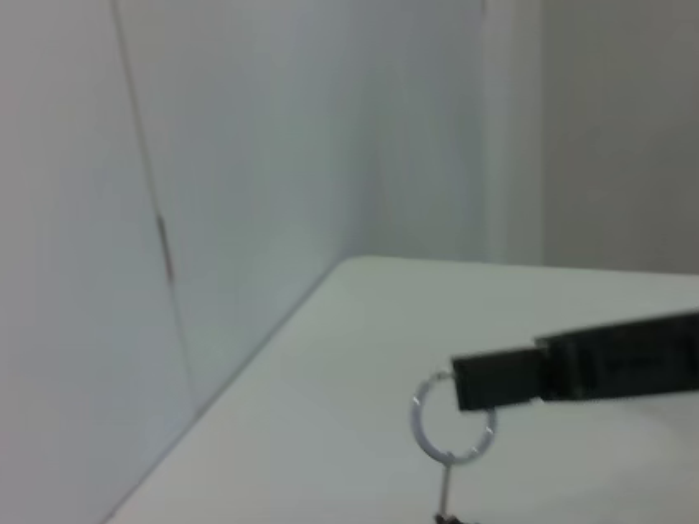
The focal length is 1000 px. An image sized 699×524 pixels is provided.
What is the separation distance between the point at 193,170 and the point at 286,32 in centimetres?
14.7

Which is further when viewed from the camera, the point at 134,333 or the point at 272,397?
the point at 272,397

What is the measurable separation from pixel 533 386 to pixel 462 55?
743 millimetres

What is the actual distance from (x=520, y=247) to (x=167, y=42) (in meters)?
0.895

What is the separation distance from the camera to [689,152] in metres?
1.384

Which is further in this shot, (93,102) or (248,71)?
(248,71)

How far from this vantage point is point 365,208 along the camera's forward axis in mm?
867

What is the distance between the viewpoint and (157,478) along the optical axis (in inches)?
23.17

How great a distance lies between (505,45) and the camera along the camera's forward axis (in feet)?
3.994

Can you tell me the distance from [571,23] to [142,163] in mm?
942

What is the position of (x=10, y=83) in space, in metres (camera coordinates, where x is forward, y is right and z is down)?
(0.462, -0.153, -0.080)

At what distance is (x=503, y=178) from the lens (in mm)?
1278

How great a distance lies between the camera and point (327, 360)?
2.271 ft

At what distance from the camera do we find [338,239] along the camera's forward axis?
0.820m

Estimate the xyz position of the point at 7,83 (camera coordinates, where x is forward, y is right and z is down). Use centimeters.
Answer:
(46.0, -15.3, -8.0)

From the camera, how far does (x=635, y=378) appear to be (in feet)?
1.193

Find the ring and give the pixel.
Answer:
(454, 417)

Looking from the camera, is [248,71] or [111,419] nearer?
[111,419]
